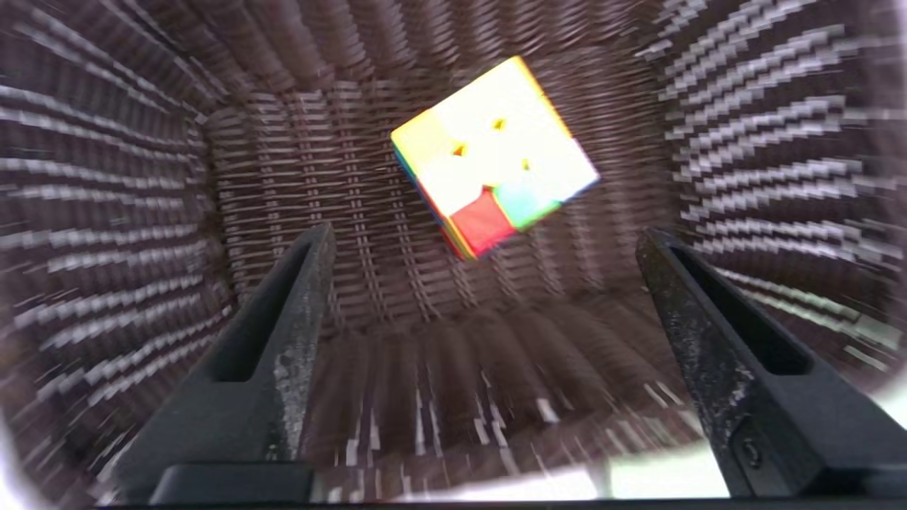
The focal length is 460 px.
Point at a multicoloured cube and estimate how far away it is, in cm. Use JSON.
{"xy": [494, 157], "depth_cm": 18.0}
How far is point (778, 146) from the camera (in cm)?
18.9
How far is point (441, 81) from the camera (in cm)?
24.7
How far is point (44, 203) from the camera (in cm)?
15.6
